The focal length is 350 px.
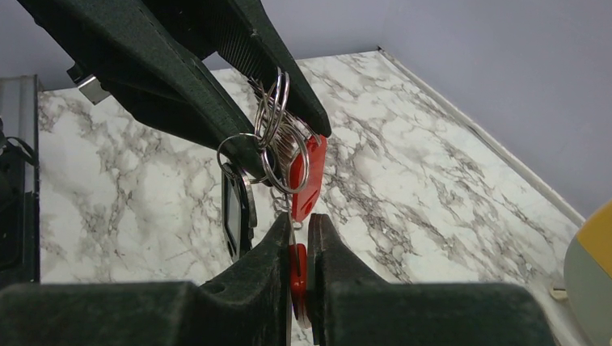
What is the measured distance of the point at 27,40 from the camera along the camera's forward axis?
0.588 meters

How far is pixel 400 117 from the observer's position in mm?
676

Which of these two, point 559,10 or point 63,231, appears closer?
point 63,231

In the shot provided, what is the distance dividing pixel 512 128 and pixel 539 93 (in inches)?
3.22

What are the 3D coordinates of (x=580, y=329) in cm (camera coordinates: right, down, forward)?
(33.6, 19.2, 40.8)

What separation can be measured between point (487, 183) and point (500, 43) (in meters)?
0.257

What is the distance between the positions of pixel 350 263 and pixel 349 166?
47.8 centimetres

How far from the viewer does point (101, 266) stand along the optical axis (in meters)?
0.401

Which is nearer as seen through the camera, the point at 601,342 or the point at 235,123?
the point at 235,123

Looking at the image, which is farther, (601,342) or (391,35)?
(391,35)

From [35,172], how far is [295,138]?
19.98 inches

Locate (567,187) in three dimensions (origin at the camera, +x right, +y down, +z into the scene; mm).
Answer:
(441, 24, 568)

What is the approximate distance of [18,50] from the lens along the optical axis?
592 mm

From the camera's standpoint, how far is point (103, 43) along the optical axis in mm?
125

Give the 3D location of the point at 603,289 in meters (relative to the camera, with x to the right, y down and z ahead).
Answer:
(0.322, 0.126, 0.360)

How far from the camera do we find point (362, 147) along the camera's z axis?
0.599 meters

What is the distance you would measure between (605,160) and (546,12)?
0.805 feet

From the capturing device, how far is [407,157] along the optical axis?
1.953 ft

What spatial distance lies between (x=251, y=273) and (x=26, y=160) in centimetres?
54.3

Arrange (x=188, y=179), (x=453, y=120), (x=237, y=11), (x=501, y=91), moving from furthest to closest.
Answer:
(x=453, y=120), (x=501, y=91), (x=188, y=179), (x=237, y=11)

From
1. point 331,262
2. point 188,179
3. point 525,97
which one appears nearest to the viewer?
point 331,262

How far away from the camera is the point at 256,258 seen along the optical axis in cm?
9.5

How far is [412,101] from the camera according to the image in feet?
2.371
